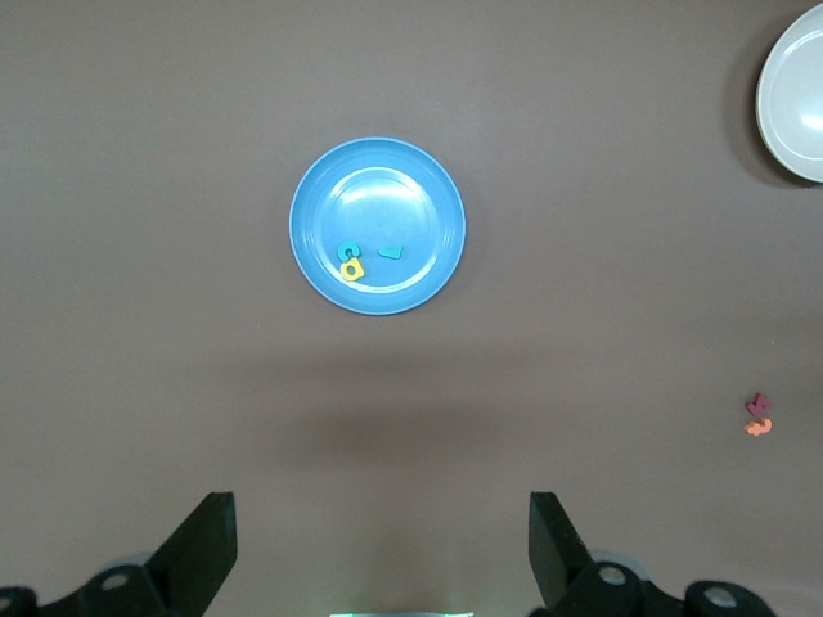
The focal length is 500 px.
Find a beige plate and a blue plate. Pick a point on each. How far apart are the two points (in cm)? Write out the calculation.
Beige plate: at (797, 90), depth: about 56.2 cm
Blue plate: at (387, 192), depth: about 57.4 cm
Difference across the image: about 48.0 cm
Depth difference = 57.4 - 56.2 = 1.2 cm
Distance = sqrt(difference across the image^2 + depth difference^2) = sqrt(48.0^2 + 1.2^2) = 48.0 cm
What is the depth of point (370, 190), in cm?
57.2
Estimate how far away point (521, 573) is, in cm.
66.5
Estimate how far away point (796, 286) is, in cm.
61.2
